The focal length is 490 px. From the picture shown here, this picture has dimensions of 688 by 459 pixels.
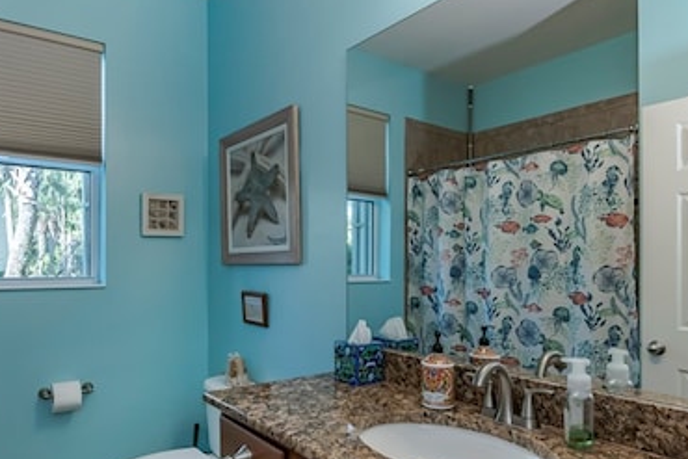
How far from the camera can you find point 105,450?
2.08 meters

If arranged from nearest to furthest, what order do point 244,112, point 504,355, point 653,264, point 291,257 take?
point 653,264
point 504,355
point 291,257
point 244,112

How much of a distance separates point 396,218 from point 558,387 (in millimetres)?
698

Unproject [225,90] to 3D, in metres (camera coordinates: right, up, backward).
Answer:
(-0.60, 0.68, -2.44)

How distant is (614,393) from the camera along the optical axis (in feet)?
3.67

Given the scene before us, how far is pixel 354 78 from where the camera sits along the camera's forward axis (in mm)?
1797

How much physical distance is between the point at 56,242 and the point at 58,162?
374 millimetres

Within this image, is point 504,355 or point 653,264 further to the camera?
point 504,355

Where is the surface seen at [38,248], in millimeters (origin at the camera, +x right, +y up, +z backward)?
(-1426, -84, -2079)

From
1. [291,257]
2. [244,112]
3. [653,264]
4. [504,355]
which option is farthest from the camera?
[244,112]

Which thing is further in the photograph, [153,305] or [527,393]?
[153,305]

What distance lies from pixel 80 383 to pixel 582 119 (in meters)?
2.13

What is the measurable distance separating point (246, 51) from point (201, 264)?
1.06 m

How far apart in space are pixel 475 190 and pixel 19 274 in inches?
76.1

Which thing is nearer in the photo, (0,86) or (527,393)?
(527,393)

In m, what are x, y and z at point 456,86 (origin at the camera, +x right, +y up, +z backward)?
(0.31, 0.40, -1.53)

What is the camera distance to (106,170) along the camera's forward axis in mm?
2212

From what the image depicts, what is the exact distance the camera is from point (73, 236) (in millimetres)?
2184

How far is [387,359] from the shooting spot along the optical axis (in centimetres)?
159

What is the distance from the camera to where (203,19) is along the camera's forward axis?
8.66 feet

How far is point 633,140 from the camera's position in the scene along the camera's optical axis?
1.17 metres

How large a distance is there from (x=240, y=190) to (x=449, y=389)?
52.7 inches

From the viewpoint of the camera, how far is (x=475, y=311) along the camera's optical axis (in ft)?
4.74
